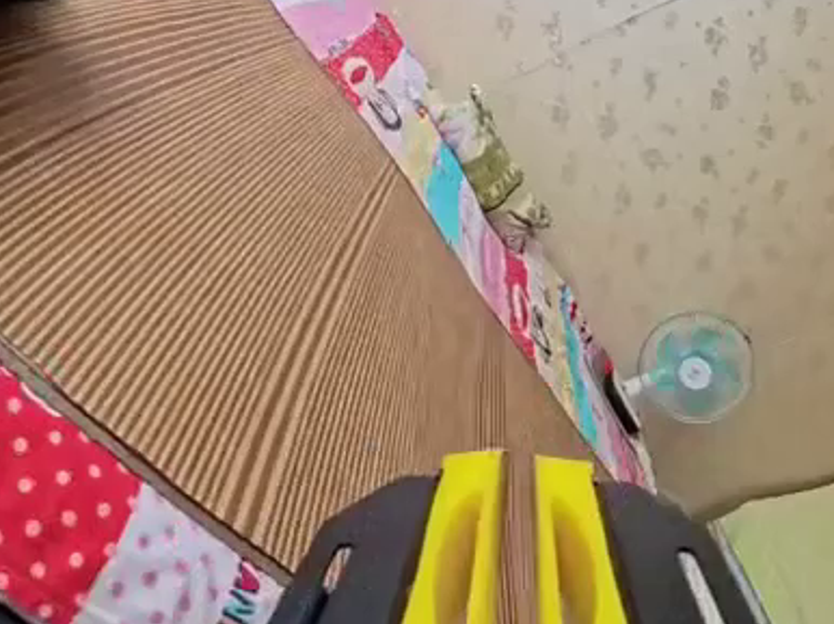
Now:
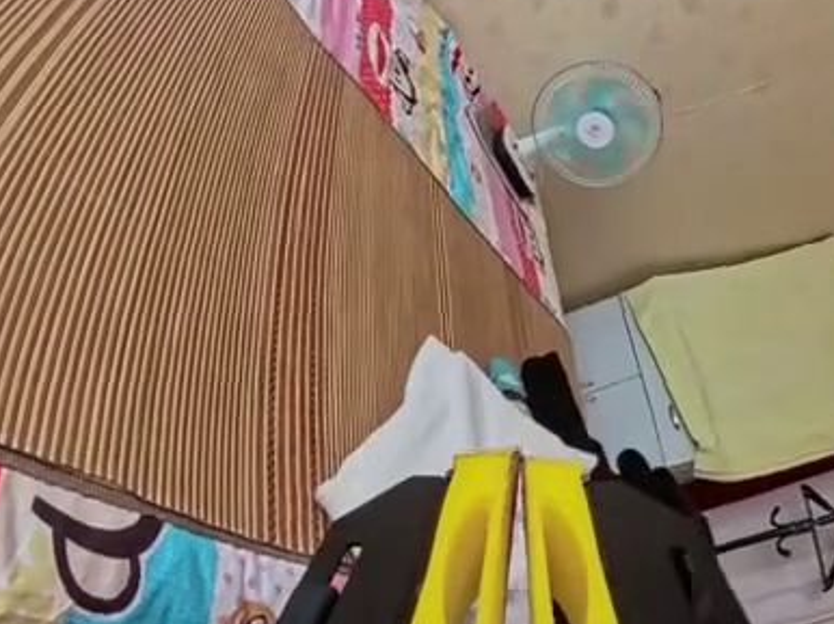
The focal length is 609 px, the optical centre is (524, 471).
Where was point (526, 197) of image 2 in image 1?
[633, 433]
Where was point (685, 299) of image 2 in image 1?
[777, 523]
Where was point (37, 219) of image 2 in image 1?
[339, 440]
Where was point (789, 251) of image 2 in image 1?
out of view
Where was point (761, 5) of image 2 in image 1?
[830, 249]
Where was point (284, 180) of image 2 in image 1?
[475, 424]
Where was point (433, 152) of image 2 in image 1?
[565, 395]
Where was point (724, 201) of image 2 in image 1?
[809, 429]
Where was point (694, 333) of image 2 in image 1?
[786, 555]
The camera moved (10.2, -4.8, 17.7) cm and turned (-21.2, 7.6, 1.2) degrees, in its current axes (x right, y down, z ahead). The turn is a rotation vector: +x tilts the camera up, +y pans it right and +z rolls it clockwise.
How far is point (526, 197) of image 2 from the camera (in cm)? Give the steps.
Match in image 1: (633, 433)
Lens distortion: too large to triangulate
Depth ≈ 186.2 cm
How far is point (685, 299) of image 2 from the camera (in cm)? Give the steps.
Match in image 1: (777, 523)
Lens distortion: too large to triangulate
Depth ≈ 264.7 cm
